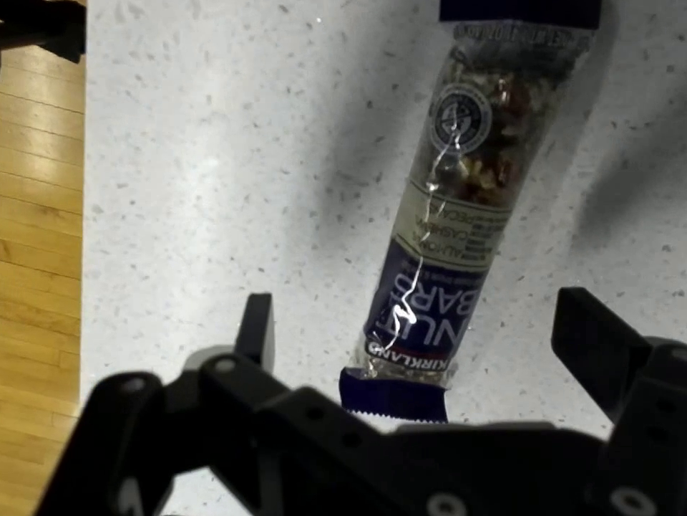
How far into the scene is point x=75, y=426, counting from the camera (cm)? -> The depth is 9.4 cm.
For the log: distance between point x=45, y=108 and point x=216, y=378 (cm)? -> Around 118.4 cm.
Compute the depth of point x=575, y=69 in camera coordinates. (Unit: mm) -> 160 mm from the camera.
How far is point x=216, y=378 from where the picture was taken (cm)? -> I'd estimate 11.0 cm.
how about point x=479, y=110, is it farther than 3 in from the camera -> yes
